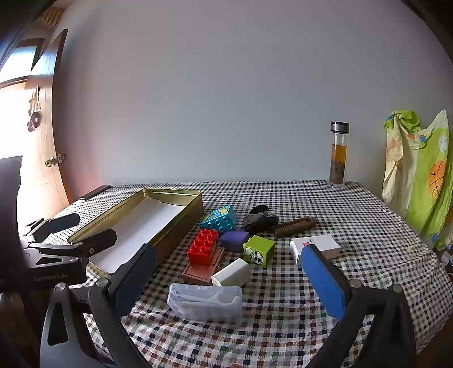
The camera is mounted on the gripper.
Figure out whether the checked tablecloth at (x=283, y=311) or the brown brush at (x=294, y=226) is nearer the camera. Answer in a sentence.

Of the brown brush at (x=294, y=226) and the checked tablecloth at (x=283, y=311), nearest the camera position is the checked tablecloth.

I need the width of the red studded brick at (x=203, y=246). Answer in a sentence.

The real width of the red studded brick at (x=203, y=246) is roughly 1.4 inches.

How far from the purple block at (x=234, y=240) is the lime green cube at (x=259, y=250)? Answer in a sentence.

Measured point to point, the lime green cube at (x=259, y=250) and the purple block at (x=234, y=240) are 2.2 inches apart.

